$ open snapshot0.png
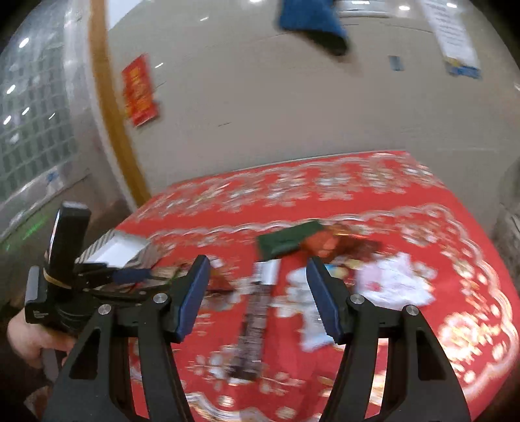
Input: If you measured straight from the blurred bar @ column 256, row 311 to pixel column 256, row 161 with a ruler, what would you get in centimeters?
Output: 52.2 cm
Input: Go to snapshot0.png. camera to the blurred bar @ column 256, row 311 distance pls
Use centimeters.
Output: 17.1 cm
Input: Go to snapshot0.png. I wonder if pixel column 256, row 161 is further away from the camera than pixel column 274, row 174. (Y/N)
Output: Y
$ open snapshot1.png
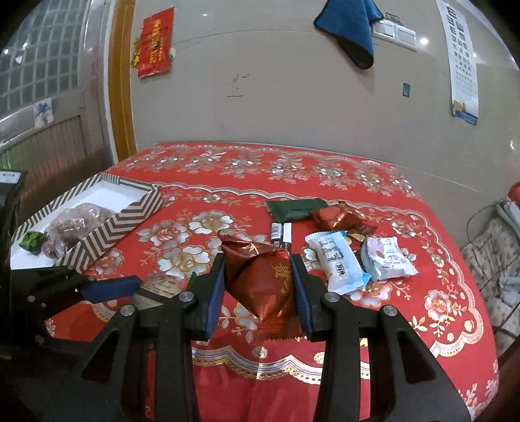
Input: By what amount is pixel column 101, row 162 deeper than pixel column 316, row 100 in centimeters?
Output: 8.3 cm
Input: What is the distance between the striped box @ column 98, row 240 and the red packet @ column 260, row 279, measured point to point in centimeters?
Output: 21.3 cm
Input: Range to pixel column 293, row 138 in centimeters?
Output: 60.0 cm
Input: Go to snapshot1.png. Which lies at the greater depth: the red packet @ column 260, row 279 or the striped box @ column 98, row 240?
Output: the striped box
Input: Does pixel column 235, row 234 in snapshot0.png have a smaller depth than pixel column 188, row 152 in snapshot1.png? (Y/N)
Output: Y
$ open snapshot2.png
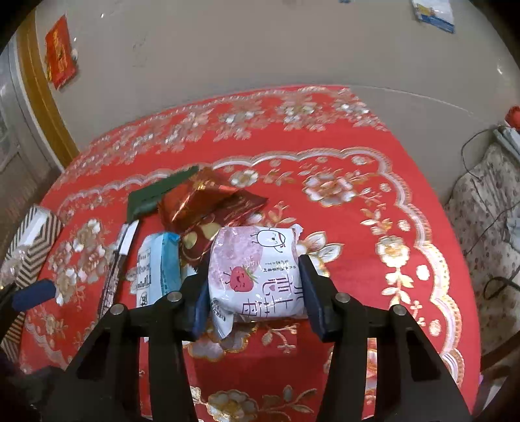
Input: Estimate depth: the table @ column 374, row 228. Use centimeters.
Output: 14.0 cm
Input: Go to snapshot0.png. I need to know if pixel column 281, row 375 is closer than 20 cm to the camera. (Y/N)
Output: Y
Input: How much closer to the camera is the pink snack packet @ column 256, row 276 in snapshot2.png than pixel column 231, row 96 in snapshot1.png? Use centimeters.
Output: 47.3 cm
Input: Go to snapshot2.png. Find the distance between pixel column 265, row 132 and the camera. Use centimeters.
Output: 26.2 cm
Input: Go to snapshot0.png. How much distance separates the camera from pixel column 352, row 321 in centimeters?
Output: 6.4 cm
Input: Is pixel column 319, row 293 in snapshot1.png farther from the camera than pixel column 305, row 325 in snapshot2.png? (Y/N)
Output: N
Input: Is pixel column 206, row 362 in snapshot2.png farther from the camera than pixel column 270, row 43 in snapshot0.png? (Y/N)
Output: N
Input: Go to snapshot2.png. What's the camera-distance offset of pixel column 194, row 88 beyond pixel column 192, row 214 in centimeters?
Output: 28.0 cm
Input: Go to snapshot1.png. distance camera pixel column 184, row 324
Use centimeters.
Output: 6.4 cm
